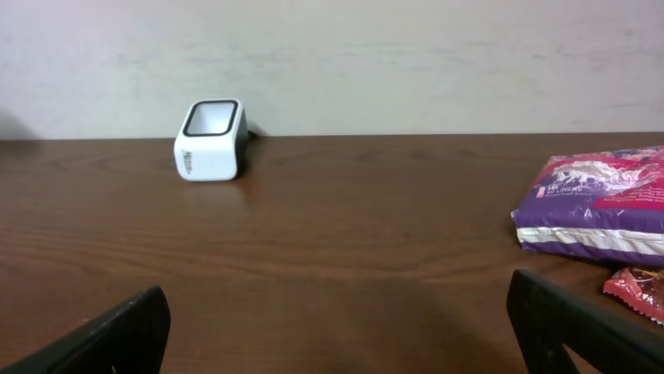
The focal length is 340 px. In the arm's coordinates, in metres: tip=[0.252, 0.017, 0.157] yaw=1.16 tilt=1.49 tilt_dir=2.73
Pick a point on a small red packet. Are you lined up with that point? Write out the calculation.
Small red packet: at (634, 288)
Going straight down, the gripper lands: below the image
Gap right in the image ≈ 0.247 m
Gap up in the image ≈ 0.136 m
Image right, in the arm's axes = (cos(yaw), sin(yaw)) = (cos(1.16), sin(1.16)) = (0.399, 0.917)
Image up, in the arm's axes = (-sin(yaw), cos(yaw)) = (-0.917, 0.399)
Move = gap right · image right + gap up · image up = 0.247 · (0.399, 0.917) + 0.136 · (-0.917, 0.399) = (-0.026, 0.281) m
New position = tip + move = (0.252, 0.017) + (-0.026, 0.281) = (0.226, 0.298) m
Distance to move = √((-0.026)² + 0.281²) = 0.282 m
Lined up (within 0.02 m)? 0.282 ≥ 0.02, so no
